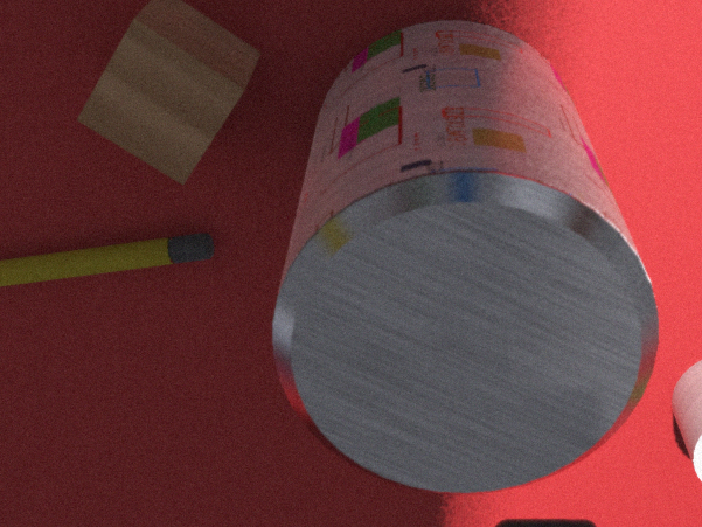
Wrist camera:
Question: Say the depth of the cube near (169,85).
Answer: around 24.8 centimetres

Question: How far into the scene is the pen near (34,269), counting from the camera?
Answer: around 30.4 centimetres

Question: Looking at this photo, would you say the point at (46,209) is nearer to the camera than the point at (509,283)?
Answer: no

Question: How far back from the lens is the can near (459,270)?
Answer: around 18.1 centimetres

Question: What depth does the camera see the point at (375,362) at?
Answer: around 19.1 centimetres

